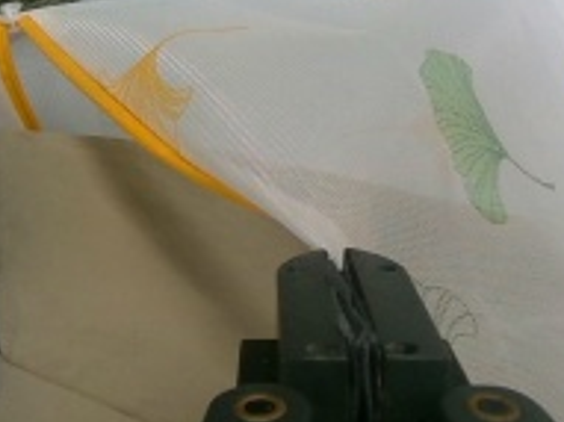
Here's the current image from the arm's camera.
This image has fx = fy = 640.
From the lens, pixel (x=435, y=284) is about 24 centimeters away.
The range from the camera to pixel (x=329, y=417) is 8 centimeters.
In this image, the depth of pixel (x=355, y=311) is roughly 9 centimeters.
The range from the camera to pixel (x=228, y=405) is 7 centimeters.
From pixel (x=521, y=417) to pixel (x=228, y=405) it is 3 centimeters.
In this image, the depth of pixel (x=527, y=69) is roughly 30 centimeters.
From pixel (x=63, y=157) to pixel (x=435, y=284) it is 14 centimeters.
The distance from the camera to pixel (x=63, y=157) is 19 centimeters.
